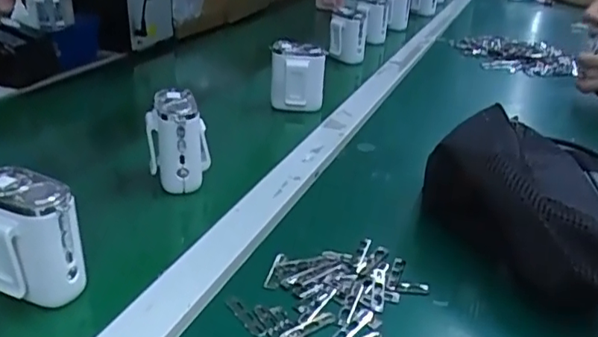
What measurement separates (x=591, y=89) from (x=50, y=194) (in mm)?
710

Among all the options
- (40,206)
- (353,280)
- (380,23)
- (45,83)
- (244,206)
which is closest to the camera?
(40,206)

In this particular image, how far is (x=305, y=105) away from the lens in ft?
2.501

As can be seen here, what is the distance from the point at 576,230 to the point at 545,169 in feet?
0.382

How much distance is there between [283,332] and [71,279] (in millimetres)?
151

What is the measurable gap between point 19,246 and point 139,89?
628mm

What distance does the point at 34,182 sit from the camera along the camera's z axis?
385 mm

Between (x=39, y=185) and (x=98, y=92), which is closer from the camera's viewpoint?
(x=39, y=185)

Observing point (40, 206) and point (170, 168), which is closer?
point (40, 206)

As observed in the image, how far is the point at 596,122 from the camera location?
76.6 cm

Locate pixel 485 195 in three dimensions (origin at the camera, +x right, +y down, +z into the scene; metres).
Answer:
(0.138, 0.020, 0.424)

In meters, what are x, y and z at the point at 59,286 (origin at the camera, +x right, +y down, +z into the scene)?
(-0.164, 0.081, 0.393)

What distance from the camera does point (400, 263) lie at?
0.452 metres

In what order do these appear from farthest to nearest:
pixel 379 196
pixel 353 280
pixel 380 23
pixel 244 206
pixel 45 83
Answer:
1. pixel 380 23
2. pixel 45 83
3. pixel 379 196
4. pixel 244 206
5. pixel 353 280

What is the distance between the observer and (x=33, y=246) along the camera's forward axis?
1.224 feet

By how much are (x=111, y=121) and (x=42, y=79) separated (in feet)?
0.482

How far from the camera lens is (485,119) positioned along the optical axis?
518 mm

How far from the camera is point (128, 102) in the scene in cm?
95.5

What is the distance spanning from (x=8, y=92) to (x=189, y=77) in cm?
52.9

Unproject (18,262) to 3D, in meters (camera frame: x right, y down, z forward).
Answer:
(-0.184, 0.061, 0.375)

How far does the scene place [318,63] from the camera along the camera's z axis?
740 millimetres

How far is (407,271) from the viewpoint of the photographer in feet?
1.450

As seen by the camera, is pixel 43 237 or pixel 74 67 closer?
pixel 43 237
